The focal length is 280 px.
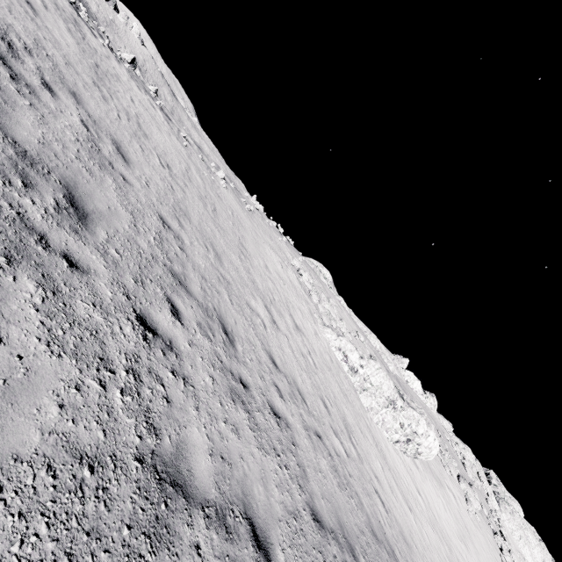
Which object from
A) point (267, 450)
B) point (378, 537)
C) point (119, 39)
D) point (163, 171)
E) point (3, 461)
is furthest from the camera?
point (119, 39)

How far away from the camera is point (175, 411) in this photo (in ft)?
12.9

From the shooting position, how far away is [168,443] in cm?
351

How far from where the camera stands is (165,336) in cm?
476

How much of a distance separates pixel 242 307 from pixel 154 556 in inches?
279

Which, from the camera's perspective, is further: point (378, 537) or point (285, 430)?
point (378, 537)

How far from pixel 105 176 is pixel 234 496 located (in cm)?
666

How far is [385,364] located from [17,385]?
106 ft

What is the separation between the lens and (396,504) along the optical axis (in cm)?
1258

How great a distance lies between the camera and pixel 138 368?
379cm

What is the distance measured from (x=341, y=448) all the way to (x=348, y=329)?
15.6 meters

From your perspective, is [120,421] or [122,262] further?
[122,262]

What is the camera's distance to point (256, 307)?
10.9m

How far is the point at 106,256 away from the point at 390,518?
43.5 feet

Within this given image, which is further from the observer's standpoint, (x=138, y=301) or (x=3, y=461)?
(x=138, y=301)

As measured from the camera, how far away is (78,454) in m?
2.51

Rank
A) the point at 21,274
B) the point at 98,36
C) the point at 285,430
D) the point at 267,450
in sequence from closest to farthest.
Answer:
the point at 21,274
the point at 267,450
the point at 285,430
the point at 98,36

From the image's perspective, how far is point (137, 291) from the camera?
15.7 ft

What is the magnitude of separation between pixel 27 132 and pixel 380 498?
15076 mm

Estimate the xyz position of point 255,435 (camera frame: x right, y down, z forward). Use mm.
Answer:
(-508, 3025, 5516)

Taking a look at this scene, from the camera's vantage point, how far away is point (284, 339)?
11.6 meters

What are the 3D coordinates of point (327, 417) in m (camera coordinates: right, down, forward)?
(1.82, 5.29, 10.89)

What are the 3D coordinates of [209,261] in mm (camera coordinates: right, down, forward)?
(-2340, -646, 9188)
